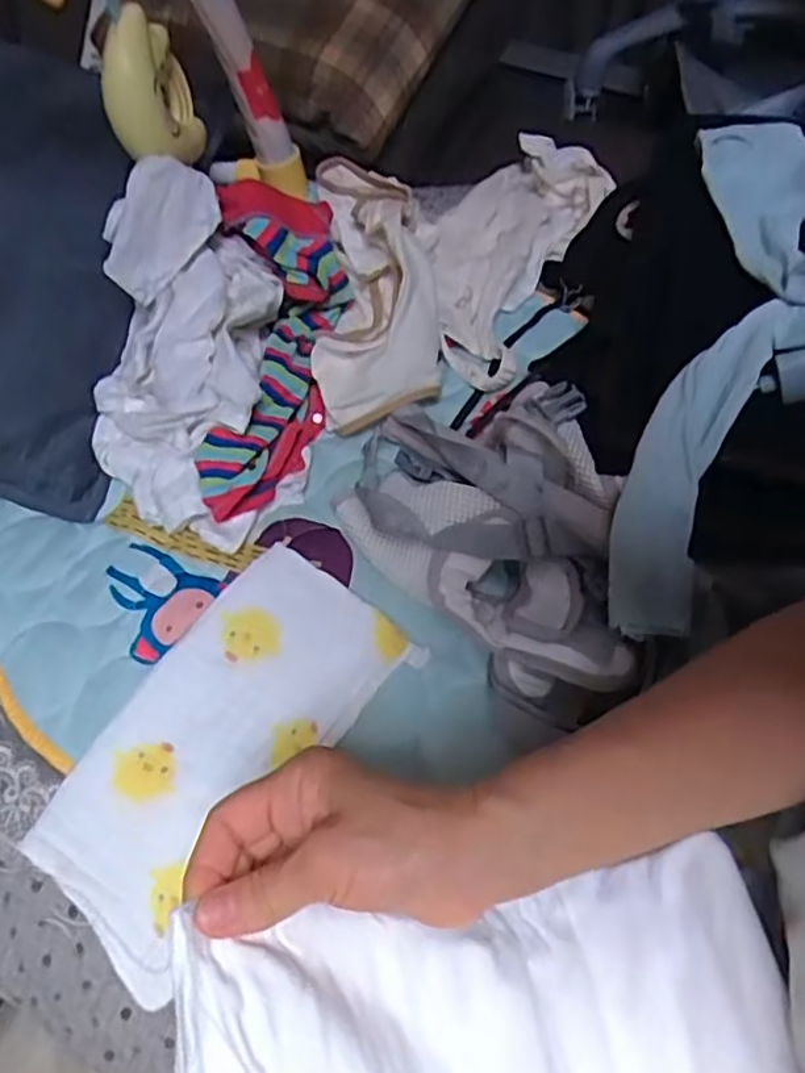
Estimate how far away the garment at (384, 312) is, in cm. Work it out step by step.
Endpoints: (347, 160), (347, 435)
True size ≈ 23.3 cm
Size in pixels = 435 − 160 = 275 px
Focal length ≈ 780 px
Distance = focal length × true size ÷ size in pixels = 780 × 23.3 ÷ 275 = 66.1 cm
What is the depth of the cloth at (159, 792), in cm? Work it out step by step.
Endpoints: (335, 578), (94, 931)
True size ≈ 27.3 cm
Size in pixels = √((335 − 94)² + (931 − 578)²) = 427 px
Distance = focal length × true size ÷ size in pixels = 780 × 27.3 ÷ 427 = 49.9 cm
